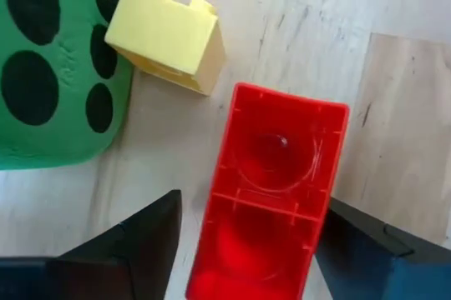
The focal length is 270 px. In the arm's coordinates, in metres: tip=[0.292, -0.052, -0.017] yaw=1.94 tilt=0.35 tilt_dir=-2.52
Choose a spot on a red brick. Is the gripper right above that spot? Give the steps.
Red brick: at (273, 200)
Where the gripper would land: (246, 199)
Gap right in the picture ~ 0.008 m
Gap up in the picture ~ 0.004 m
Picture right, in the arm's axes = (cos(yaw), sin(yaw)) = (cos(1.94), sin(1.94)) = (-0.361, 0.933)
Picture up, in the arm's axes = (-sin(yaw), cos(yaw)) = (-0.933, -0.361)
Move = gap right * picture right + gap up * picture up = 0.008 * (-0.361, 0.933) + 0.004 * (-0.933, -0.361) = (-0.007, 0.006) m
New position = tip + move = (0.292, -0.052) + (-0.007, 0.006) = (0.285, -0.046) m
Length of the move = sqrt((-0.007)**2 + 0.006**2) = 0.009 m
Lined up (within 0.02 m)? 0.009 < 0.02, so yes
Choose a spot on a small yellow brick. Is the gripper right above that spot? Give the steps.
Small yellow brick: at (170, 40)
Where the gripper would land: (246, 199)
Gap right in the picture ~ -0.023 m
Gap up in the picture ~ 0.053 m
Picture right, in the arm's axes = (cos(yaw), sin(yaw)) = (cos(1.94), sin(1.94)) = (-0.361, 0.933)
Picture up, in the arm's axes = (-sin(yaw), cos(yaw)) = (-0.933, -0.361)
Move = gap right * picture right + gap up * picture up = -0.023 * (-0.361, 0.933) + 0.053 * (-0.933, -0.361) = (-0.041, -0.041) m
New position = tip + move = (0.292, -0.052) + (-0.041, -0.041) = (0.251, -0.093) m
Length of the move = sqrt((-0.041)**2 + (-0.041)**2) = 0.058 m
Lined up (within 0.02 m)? 0.058 >= 0.02, so no
